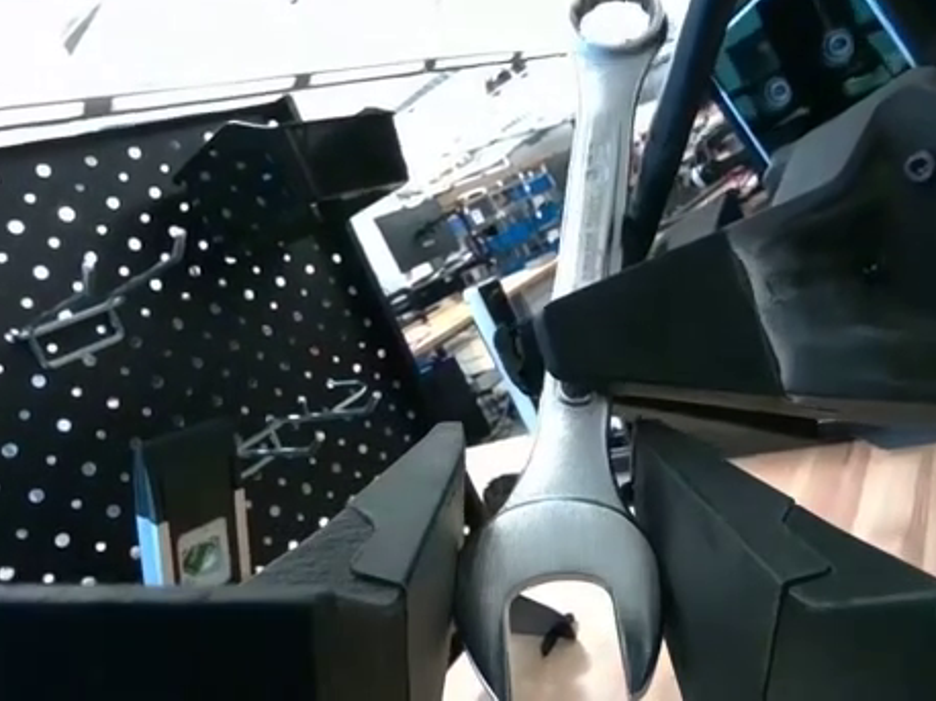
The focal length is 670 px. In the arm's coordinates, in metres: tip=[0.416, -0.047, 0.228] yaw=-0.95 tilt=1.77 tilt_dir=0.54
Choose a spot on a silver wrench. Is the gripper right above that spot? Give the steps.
Silver wrench: at (571, 464)
Spot straight below the gripper: (560, 453)
Gap right in the image ≈ 0.001 m
Gap up in the image ≈ -0.011 m
Image right, in the arm's axes = (cos(yaw), sin(yaw)) = (cos(-0.95), sin(-0.95)) = (0.582, -0.813)
Image up, in the arm's axes = (-sin(yaw), cos(yaw)) = (0.813, 0.582)
Move = gap right × image right + gap up × image up = 0.001 × (0.582, -0.813) + (-0.011) × (0.813, 0.582) = (-0.008, -0.007) m
Target = tip + move = (0.416, -0.047) + (-0.008, -0.007) = (0.408, -0.054) m
Length of the move = √((-0.008)² + (-0.007)²) = 0.011 m
Lined up (within 0.02 m)? 0.011 < 0.02, so yes
